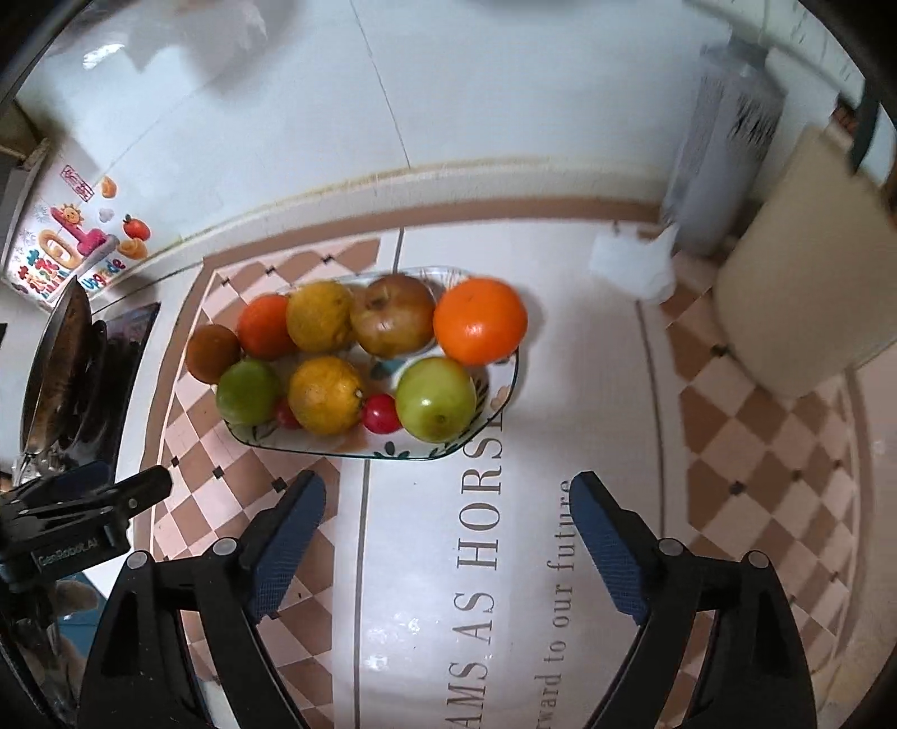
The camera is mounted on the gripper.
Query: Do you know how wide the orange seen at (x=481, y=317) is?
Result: approx. 6.0 centimeters
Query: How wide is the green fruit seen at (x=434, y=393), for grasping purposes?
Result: approx. 5.0 centimeters
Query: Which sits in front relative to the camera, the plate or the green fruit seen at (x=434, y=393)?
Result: the green fruit
